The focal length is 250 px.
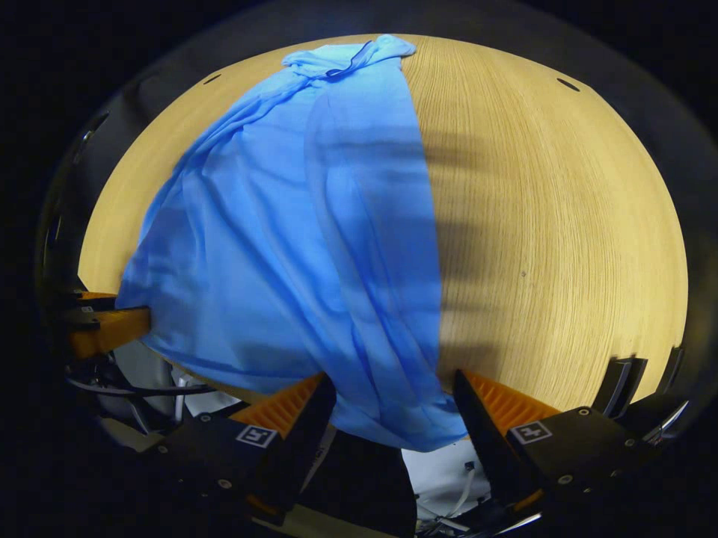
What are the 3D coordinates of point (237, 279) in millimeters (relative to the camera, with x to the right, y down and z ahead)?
(-85, 8, 152)

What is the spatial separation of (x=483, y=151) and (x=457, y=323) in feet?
0.500

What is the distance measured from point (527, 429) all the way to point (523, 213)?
0.502 feet

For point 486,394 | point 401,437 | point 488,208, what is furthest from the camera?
point 488,208

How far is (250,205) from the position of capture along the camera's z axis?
0.159 metres

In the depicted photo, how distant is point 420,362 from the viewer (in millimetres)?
125

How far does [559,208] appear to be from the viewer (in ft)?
0.434

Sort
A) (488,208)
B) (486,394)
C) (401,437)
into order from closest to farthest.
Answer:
1. (486,394)
2. (401,437)
3. (488,208)

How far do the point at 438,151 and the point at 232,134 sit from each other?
0.639 feet

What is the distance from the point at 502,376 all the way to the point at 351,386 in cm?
9.9

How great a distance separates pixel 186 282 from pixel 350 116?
208 millimetres

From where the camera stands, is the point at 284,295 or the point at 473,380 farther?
the point at 284,295

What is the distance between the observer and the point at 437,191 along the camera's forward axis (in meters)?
0.150

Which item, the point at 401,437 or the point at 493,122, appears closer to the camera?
the point at 401,437

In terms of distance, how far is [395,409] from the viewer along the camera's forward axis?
0.399ft

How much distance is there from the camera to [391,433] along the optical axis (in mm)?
118

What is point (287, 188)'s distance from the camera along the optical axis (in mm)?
159

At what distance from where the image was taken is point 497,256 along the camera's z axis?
13.5cm

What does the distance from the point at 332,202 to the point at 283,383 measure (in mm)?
141

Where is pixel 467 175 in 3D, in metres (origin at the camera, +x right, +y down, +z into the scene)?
(0.077, -0.079, 0.149)

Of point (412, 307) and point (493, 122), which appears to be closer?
point (412, 307)

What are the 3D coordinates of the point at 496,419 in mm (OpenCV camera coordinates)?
(57, 74, 71)

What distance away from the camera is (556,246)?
128 mm
